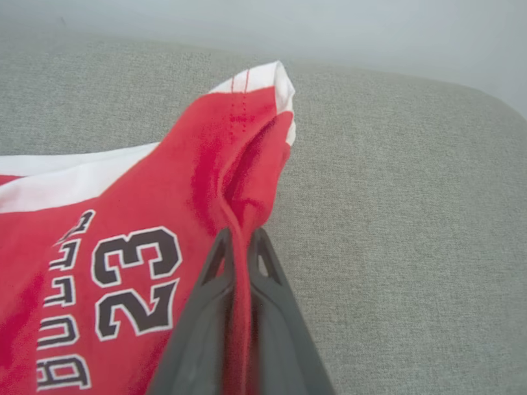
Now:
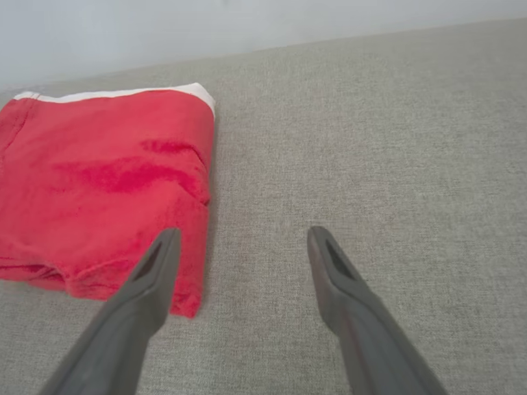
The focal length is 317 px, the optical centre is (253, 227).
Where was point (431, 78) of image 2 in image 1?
[299, 149]
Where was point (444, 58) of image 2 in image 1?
[321, 119]
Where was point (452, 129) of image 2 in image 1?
[306, 239]
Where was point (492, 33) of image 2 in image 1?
[379, 89]
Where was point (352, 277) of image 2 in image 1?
on the gripper
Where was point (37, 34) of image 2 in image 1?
out of view
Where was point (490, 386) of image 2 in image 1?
out of view
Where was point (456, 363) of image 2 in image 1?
out of view
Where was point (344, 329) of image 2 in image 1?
on the gripper
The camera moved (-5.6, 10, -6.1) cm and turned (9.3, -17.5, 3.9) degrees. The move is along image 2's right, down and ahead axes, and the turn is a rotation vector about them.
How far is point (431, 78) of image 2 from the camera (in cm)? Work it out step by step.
In image 1: (299, 149)
Lens distortion: small
Without the rotation = (299, 149) rotated by (-9.3, 17.5, -3.9) degrees = (399, 191)
Disparity in y = 191 − 78 = 113 px
Pixels from centre = 191 − 227 = -36 px
Depth = (focal length × move down − pixels from centre × move ahead) / disparity = (317 × 10 − (-36) × (-6.1)) / 113 = (3170 − 219.6) / 113 = 2950.4 / 113 = 26.1 cm
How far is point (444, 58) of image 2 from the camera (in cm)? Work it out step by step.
In image 1: (321, 119)
Lens distortion: small
Without the rotation = (321, 119) rotated by (-9.3, 17.5, -3.9) degrees = (421, 157)
Disparity in y = 157 − 58 = 99 px
Pixels from centre = 157 − 227 = -70 px
Depth = (focal length × move down − pixels from centre × move ahead) / disparity = (317 × 10 − (-70) × (-6.1)) / 99 = (3170 − 427) / 99 = 2743 / 99 = 27.7 cm
